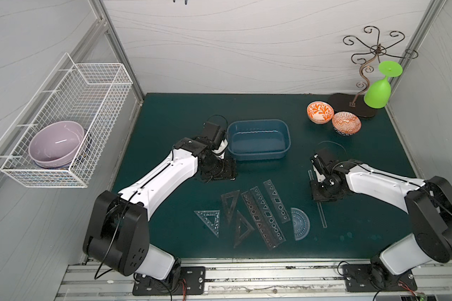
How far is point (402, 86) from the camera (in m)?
1.174
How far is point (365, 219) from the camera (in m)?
0.869
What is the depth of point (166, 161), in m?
0.560
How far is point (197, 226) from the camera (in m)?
0.860
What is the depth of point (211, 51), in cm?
107.3
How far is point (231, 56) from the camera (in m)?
1.106
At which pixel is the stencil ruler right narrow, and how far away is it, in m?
(281, 211), 0.885 m
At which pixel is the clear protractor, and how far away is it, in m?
(301, 225), 0.859 m
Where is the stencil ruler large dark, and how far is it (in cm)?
(256, 205), 89.8 cm
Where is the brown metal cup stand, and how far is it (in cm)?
(356, 105), 117.1 cm
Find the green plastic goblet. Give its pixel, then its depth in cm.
(376, 95), 91.9 cm
